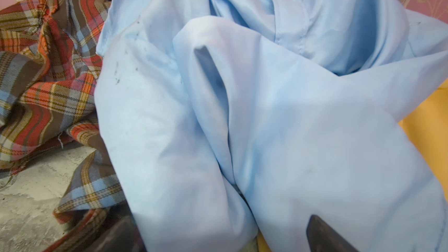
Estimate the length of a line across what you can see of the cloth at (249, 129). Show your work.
Real span ≈ 17.8 cm
Edge pixels: (100, 129), (401, 129)
Apparent span = 401 − 100 = 301 px
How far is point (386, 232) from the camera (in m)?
0.103
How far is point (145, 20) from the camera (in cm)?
11.4
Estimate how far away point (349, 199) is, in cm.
10.3
